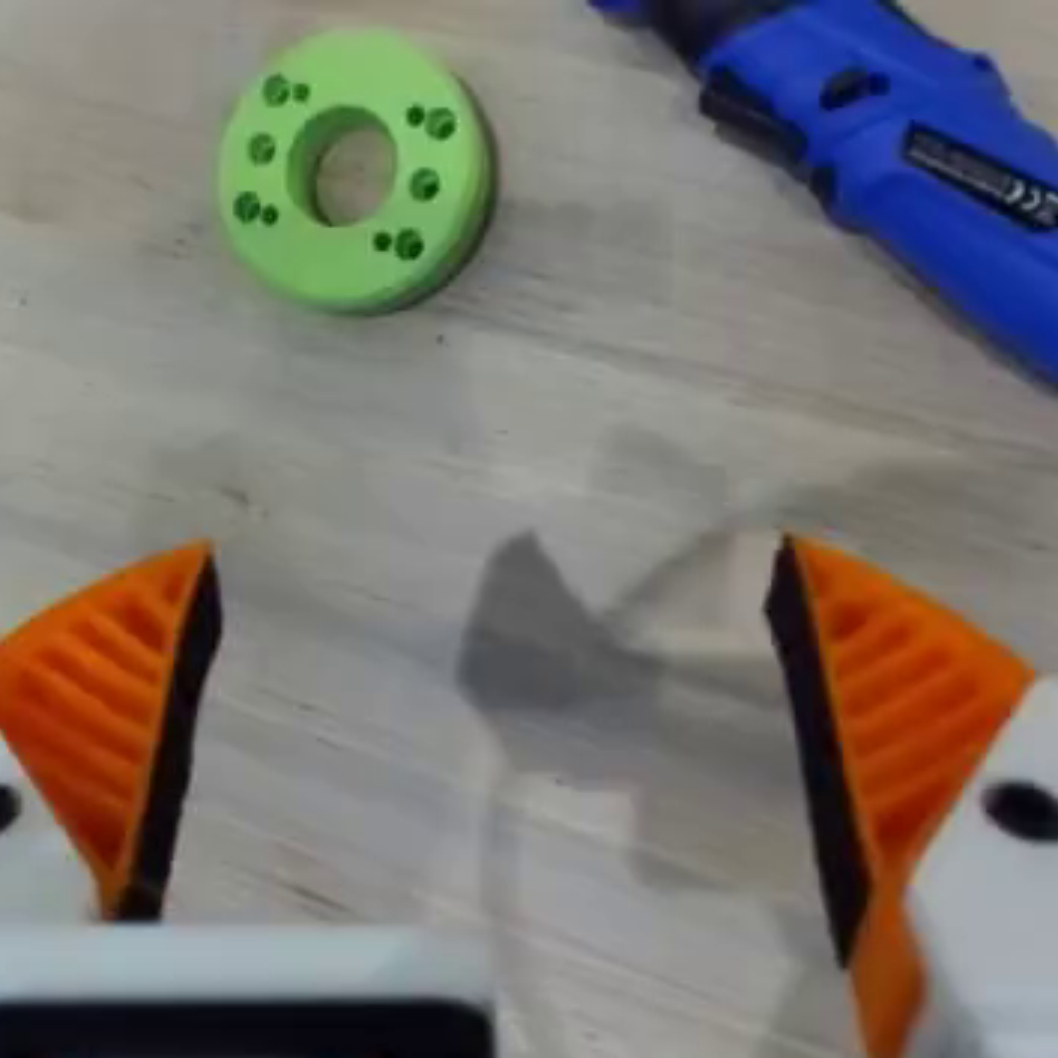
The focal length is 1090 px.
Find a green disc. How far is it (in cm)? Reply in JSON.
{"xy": [351, 79], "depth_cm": 34.5}
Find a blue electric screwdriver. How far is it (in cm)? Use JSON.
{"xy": [874, 106], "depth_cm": 28.7}
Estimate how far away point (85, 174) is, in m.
0.393
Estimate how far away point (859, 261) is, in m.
0.327
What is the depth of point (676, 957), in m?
0.344
